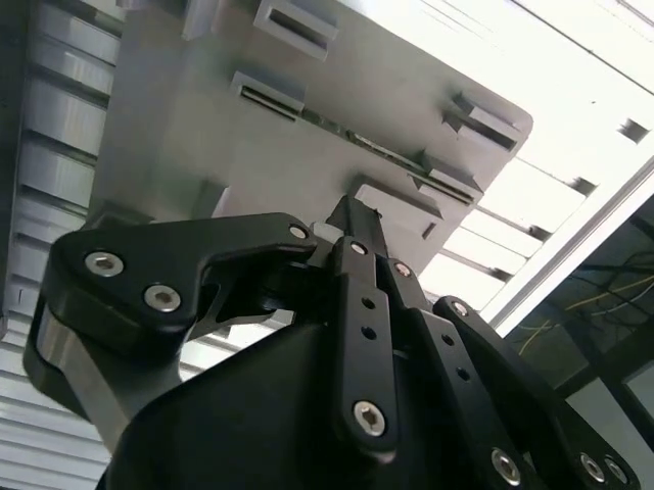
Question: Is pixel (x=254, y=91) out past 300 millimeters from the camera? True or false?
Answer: false

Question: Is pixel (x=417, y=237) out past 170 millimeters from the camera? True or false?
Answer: true

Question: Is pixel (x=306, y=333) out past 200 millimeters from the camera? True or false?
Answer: false

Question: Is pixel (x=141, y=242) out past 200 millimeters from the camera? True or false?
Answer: false

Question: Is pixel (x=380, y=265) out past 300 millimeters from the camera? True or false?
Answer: false

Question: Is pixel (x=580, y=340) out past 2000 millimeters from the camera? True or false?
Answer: false

